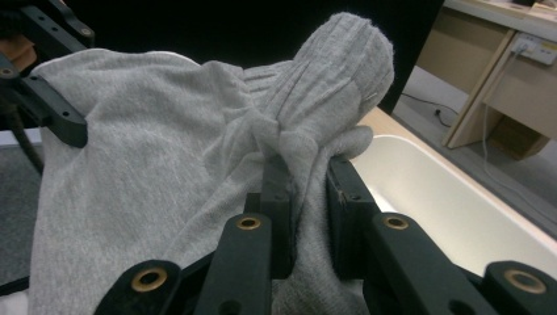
What's the camera depth reading for the spot at pixel (456, 131)? Report lengths in centimetres. Number only.
165.9
What's the camera depth reading for the spot at pixel (54, 196)? Report lengths in centimetres. Number only.
12.2
I need to know which of the spot at pixel (268, 184) and the spot at pixel (17, 265) is farther from the camera.
spot at pixel (17, 265)
